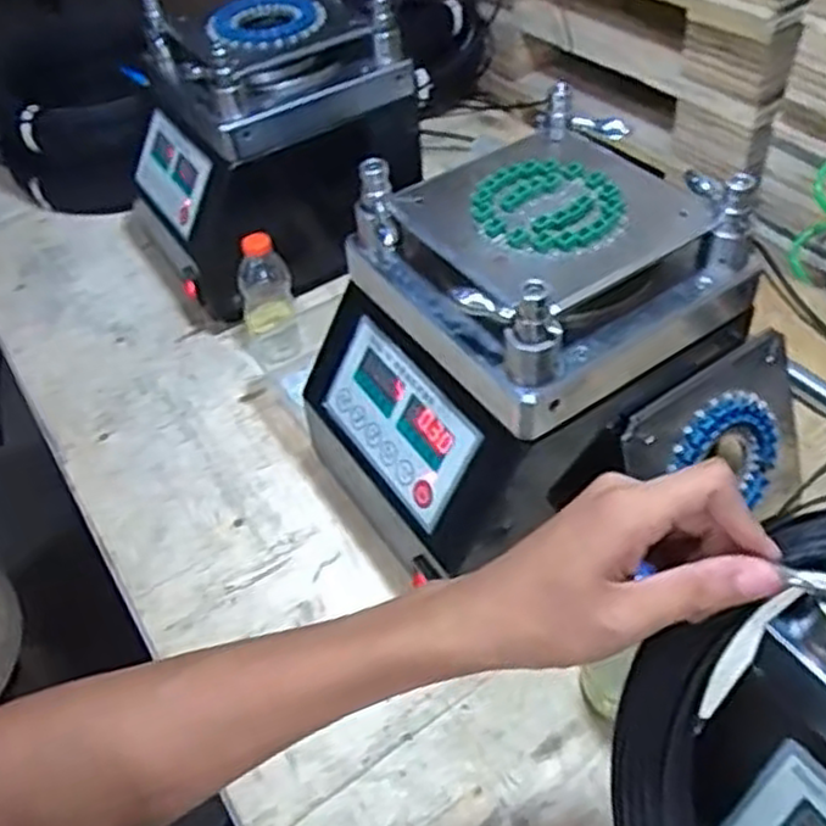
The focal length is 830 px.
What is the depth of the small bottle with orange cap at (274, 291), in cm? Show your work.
Endpoints: (255, 231), (278, 366)
Real span ≈ 13.8 cm
Span in pixels = √((278 - 255)² + (366 - 231)²) = 137 px
Depth = focal length × real span / span in pixels = 830 × 13.8 / 137 = 83.6 cm
